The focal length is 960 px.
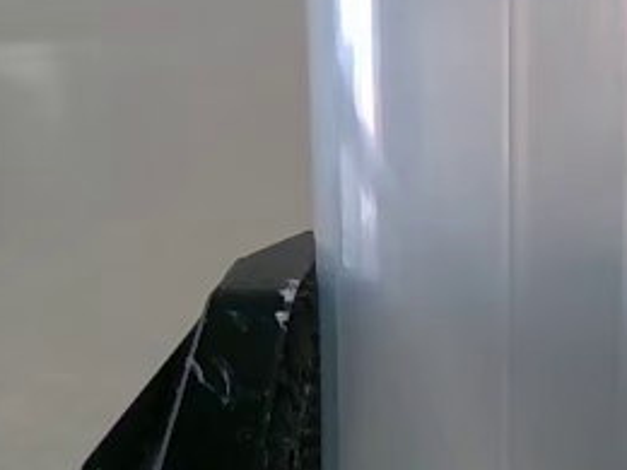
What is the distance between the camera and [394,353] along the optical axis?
82 millimetres

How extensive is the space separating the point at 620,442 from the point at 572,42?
0.03 m

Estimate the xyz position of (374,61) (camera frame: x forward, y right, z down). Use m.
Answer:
(0.081, 0.005, -0.015)

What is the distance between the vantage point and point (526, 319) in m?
0.08

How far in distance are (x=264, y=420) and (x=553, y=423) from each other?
0.02 m

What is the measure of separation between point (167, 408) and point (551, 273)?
0.03 meters

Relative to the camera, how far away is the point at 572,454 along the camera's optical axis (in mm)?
78

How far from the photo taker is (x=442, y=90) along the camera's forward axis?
3.04 inches

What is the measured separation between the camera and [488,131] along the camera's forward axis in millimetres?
76

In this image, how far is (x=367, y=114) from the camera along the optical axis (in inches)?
3.22

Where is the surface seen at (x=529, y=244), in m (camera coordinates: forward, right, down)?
(0.076, 0.018, 0.001)

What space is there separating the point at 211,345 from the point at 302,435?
12mm

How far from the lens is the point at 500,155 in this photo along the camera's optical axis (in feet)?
0.25

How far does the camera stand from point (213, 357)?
7.6cm

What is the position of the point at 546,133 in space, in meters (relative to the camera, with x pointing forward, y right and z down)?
(0.075, 0.019, -0.008)

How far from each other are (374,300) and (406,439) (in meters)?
0.01

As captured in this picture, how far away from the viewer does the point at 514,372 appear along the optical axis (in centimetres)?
7.7
